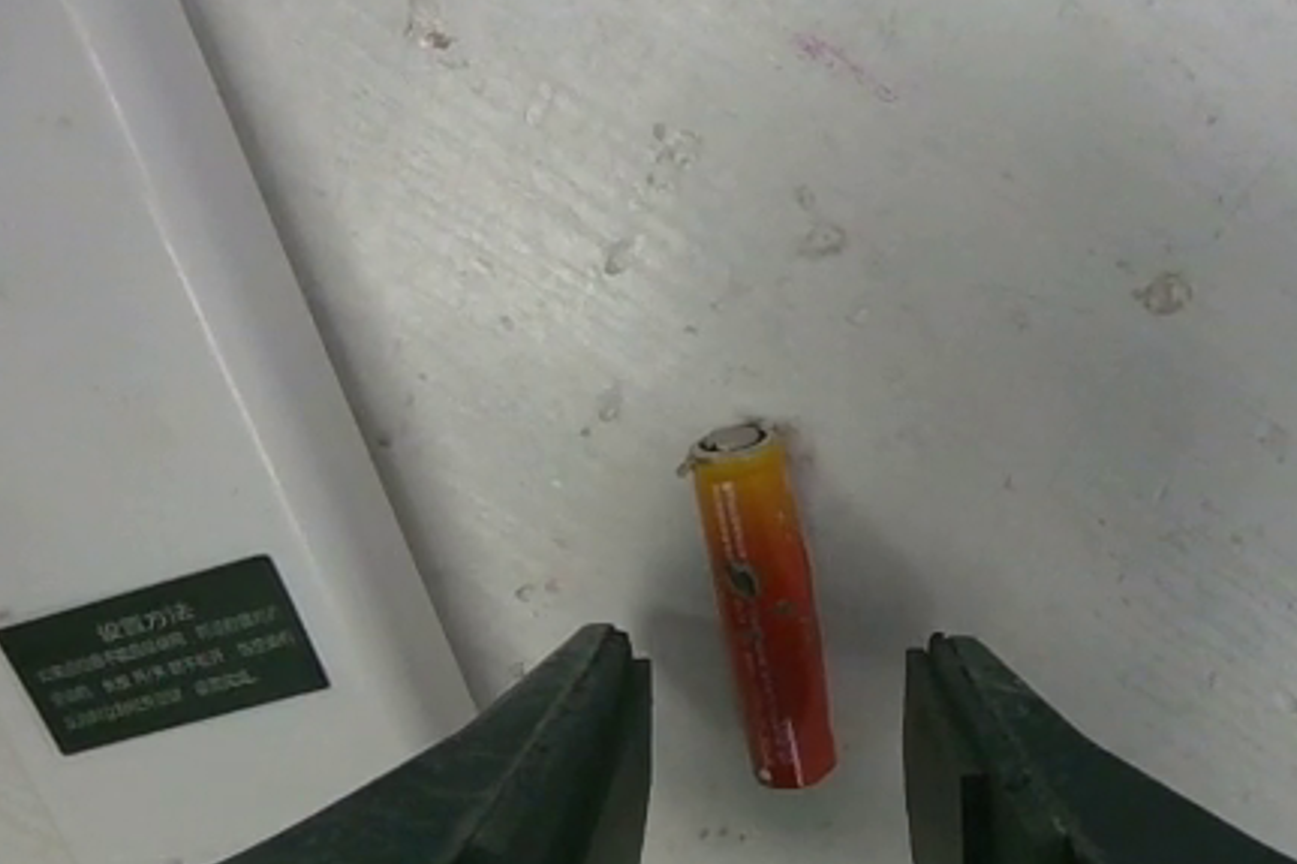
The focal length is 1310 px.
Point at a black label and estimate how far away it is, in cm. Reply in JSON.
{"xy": [185, 651], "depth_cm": 14.5}
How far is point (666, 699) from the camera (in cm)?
16.3
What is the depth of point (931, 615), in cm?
15.5
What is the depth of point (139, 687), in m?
0.148
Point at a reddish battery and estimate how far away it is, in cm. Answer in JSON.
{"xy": [741, 471], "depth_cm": 14.2}
